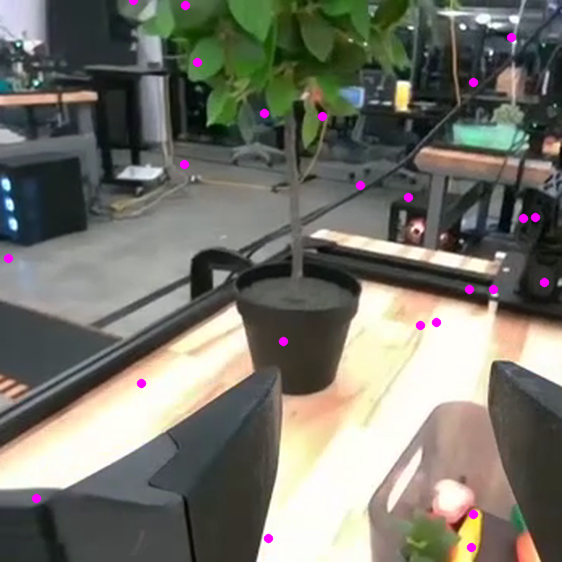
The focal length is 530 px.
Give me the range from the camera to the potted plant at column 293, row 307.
47.0 cm
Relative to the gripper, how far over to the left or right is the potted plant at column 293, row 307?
Left by 4.9 cm
